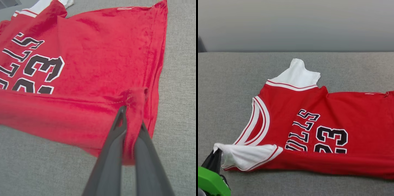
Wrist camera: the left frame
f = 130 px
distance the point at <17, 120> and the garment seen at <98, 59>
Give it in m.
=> 0.140
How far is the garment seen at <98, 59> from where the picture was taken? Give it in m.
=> 0.204
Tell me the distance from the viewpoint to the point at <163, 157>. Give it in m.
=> 0.130
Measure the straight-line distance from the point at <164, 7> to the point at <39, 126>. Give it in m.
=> 0.261
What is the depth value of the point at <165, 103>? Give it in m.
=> 0.148
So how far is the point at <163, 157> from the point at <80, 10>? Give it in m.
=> 0.328
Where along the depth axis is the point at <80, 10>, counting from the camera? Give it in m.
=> 0.303
